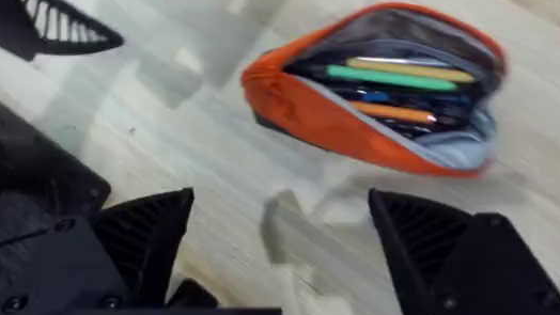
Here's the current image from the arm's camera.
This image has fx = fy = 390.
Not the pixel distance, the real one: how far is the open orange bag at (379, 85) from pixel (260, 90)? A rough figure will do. I'd say 11 cm.
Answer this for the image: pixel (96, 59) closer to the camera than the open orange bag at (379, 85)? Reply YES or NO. NO
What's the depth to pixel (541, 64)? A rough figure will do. About 36 cm from the camera.
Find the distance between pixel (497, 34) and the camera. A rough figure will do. Around 37 cm.
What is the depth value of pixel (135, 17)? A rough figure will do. Roughly 44 cm from the viewpoint.
